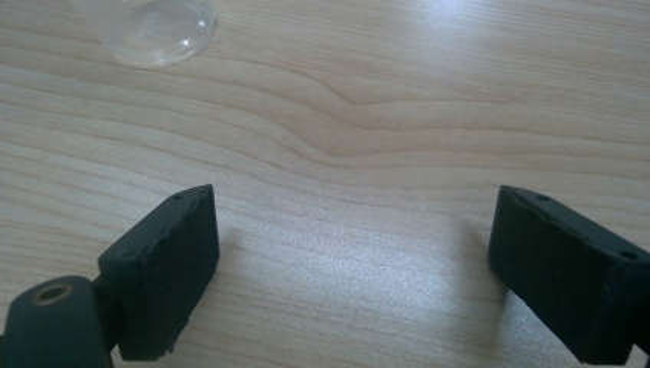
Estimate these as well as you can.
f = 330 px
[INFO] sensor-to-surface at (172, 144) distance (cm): 12.2
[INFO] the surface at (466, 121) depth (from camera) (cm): 12.6
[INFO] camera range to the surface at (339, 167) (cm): 11.7
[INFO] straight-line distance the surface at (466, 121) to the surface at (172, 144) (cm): 11.0
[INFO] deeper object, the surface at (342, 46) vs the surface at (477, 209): surface at (342, 46)
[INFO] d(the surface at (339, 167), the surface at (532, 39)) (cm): 11.1
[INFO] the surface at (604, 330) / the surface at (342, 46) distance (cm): 12.9
